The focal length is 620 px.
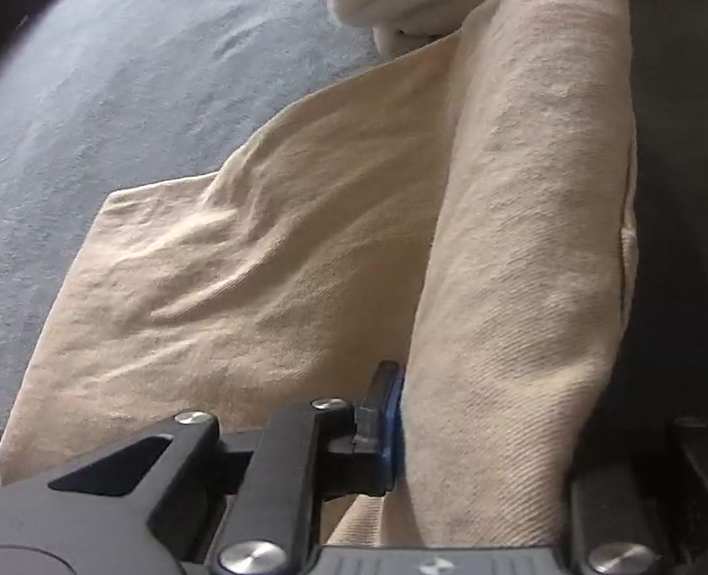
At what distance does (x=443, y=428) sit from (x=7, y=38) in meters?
1.199

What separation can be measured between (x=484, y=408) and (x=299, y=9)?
18.47 inches

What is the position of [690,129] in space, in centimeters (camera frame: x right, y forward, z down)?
(16.0, 26.1, -7.5)

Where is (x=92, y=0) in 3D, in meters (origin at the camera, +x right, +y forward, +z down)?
(-0.417, 0.830, -0.426)

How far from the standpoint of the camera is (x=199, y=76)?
0.503m

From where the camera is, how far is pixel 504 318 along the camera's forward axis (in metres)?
0.093

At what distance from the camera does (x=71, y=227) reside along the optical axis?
18.99 inches

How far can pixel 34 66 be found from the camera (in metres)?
0.790

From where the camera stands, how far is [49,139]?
609mm

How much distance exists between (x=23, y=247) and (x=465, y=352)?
529 mm

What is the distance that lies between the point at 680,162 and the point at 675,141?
0.014 m

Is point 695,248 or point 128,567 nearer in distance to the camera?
point 128,567

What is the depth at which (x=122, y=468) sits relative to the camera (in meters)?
0.083

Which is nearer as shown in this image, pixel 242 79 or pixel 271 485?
pixel 271 485

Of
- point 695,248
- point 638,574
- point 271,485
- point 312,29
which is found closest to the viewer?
point 638,574

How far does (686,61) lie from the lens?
275 mm

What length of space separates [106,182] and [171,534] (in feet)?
1.545

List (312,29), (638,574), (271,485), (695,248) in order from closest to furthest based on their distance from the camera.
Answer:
(638,574) < (271,485) < (695,248) < (312,29)

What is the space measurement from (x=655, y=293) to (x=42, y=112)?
69.3cm

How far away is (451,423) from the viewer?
9.3cm

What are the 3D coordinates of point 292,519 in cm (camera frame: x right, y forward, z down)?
(-0.8, 6.9, 2.7)

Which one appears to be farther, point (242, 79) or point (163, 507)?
point (242, 79)

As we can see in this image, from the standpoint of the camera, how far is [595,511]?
66 millimetres
